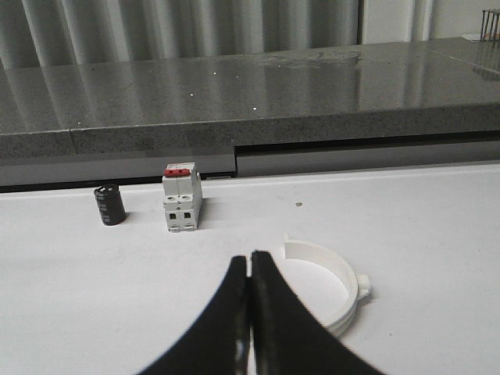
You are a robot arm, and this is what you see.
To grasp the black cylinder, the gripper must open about 28 millimeters.
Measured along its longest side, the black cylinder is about 53 millimeters.
